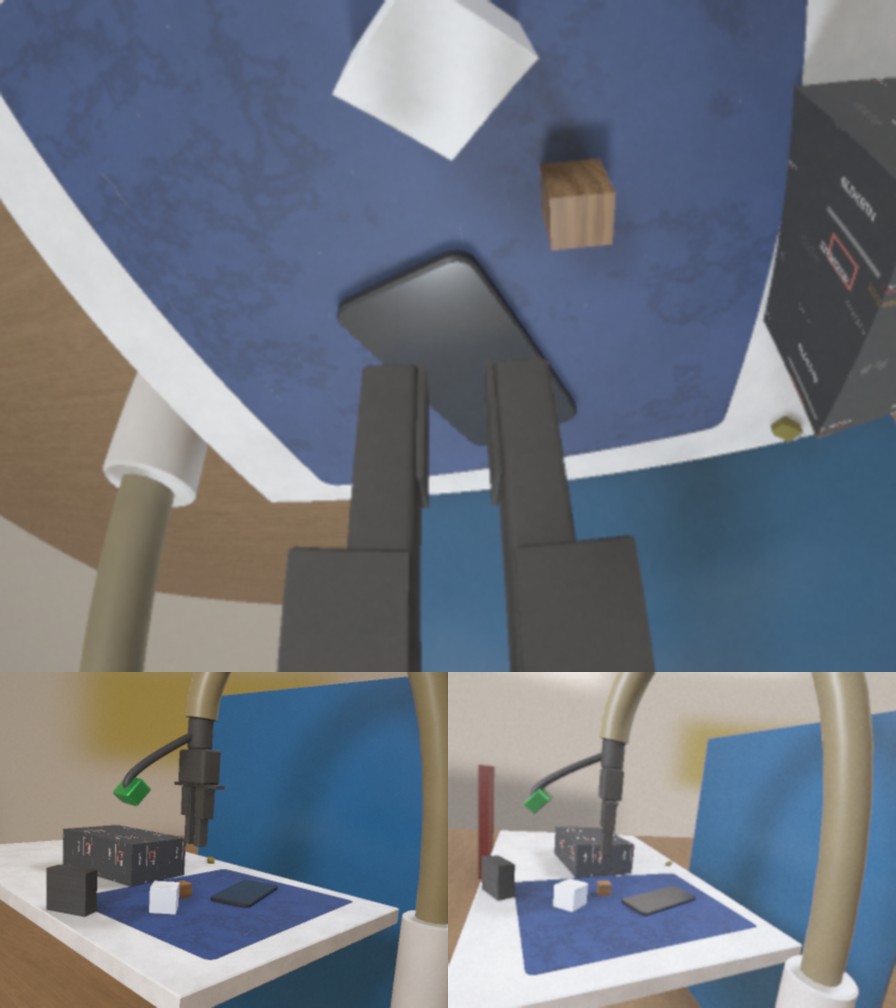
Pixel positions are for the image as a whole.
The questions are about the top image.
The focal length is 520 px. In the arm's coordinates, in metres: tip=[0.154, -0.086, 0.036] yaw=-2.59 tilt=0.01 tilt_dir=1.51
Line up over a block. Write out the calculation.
Block: pixel (577, 204)
Going straight down, the gripper lands at: (449, 168)
Error right in the image ≈ 0.047 m
Error up in the image ≈ -0.001 m
Image right, in the arm's axes = (cos(yaw), sin(yaw)) = (cos(-2.59), sin(-2.59)) = (-0.852, -0.524)
Image up, in the arm's axes = (-sin(yaw), cos(yaw)) = (0.524, -0.852)
Move = error right · image right + error up · image up = 0.047 · (-0.852, -0.524) + (-0.001) · (0.524, -0.852) = (-0.041, -0.024) m
New position = tip + move = (0.154, -0.086) + (-0.041, -0.024) = (0.113, -0.110) m
Distance to move = √((-0.041)² + (-0.024)²) = 0.048 m
Lined up to begin with (within 0.02 m)? 0.048 ≥ 0.02, so no
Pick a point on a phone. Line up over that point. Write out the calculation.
Phone: pixel (446, 335)
Going straight down, the gripper lands at: (449, 168)
Error right in the image ≈ -0.004 m
Error up in the image ≈ -0.092 m
Image right, in the arm's axes = (cos(yaw), sin(yaw)) = (cos(-2.59), sin(-2.59)) = (-0.852, -0.524)
Image up, in the arm's axes = (-sin(yaw), cos(yaw)) = (0.524, -0.852)
Move = error right · image right + error up · image up = -0.004 · (-0.852, -0.524) + (-0.092) · (0.524, -0.852) = (-0.045, 0.080) m
New position = tip + move = (0.154, -0.086) + (-0.045, 0.080) = (0.109, -0.006) m
Distance to move = √((-0.045)² + 0.080²) = 0.092 m
Lined up to begin with (within 0.02 m)? 0.092 ≥ 0.02, so no
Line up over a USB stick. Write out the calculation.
USB stick: pixel (787, 430)
Going straight down, the gripper lands at: (449, 168)
Error right in the image ≈ 0.271 m
Error up in the image ≈ -0.220 m
Image right, in the arm's axes = (cos(yaw), sin(yaw)) = (cos(-2.59), sin(-2.59)) = (-0.852, -0.524)
Image up, in the arm's axes = (-sin(yaw), cos(yaw)) = (0.524, -0.852)
Move = error right · image right + error up · image up = 0.271 · (-0.852, -0.524) + (-0.220) · (0.524, -0.852) = (-0.346, 0.045) m
New position = tip + move = (0.154, -0.086) + (-0.346, 0.045) = (-0.192, -0.041) m
Distance to move = √((-0.346)² + 0.045²) = 0.349 m
Lined up to begin with (within 0.02 m)? 0.349 ≥ 0.02, so no
